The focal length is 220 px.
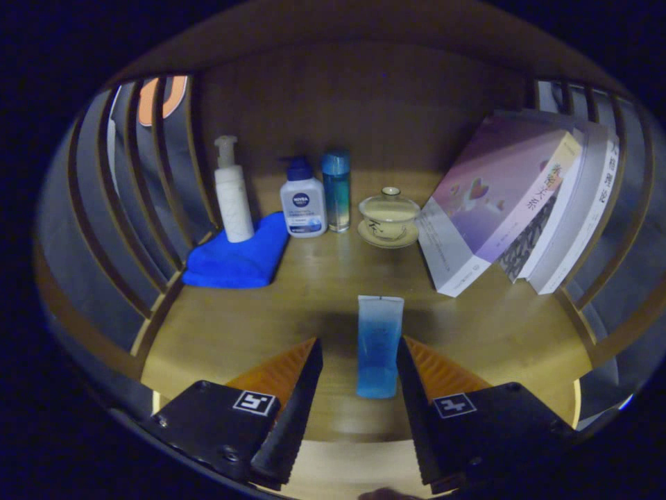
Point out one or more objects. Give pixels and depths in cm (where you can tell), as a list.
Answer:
- blue tube (379, 345)
- bench (305, 291): 24.7 cm

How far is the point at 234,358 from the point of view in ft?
0.57

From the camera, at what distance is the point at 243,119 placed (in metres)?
0.25

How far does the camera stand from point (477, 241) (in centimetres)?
18.0

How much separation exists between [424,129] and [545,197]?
19.8 cm

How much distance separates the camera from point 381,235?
283mm

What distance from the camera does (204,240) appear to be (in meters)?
0.32

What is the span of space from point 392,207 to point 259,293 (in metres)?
0.20

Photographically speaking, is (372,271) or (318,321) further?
(372,271)

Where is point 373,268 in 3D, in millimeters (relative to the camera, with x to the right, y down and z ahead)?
(50, 26, 271)

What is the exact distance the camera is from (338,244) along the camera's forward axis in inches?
12.54

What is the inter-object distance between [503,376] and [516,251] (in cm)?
18.2

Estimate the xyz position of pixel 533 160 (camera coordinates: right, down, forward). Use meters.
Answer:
(0.172, -0.096, 0.120)

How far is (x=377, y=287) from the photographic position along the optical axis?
0.24m

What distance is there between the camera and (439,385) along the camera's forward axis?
0.247 ft

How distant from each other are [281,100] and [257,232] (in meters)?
0.23

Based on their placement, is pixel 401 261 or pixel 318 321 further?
pixel 401 261
